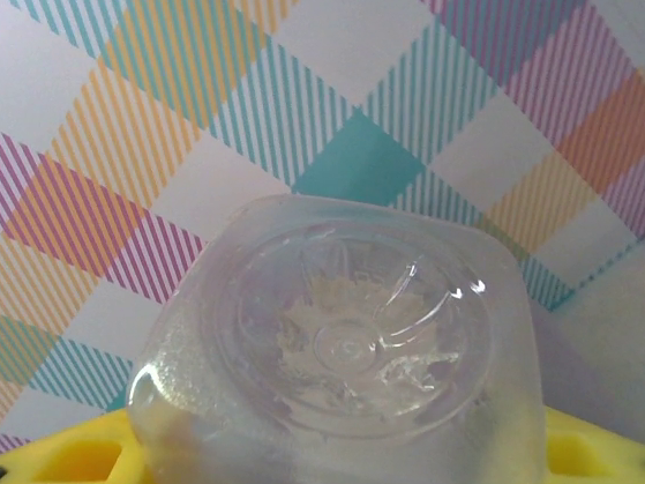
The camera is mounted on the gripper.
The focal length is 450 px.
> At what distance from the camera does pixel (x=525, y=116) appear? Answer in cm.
About 39.8 cm.
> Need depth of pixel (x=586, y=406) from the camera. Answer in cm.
About 45.3 cm.
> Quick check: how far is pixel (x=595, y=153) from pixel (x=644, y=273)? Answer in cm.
About 14.4 cm.
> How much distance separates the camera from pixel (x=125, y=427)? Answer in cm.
About 7.2 cm.
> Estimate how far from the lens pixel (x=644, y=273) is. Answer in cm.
About 47.2 cm.
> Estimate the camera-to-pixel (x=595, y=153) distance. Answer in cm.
About 43.2 cm.
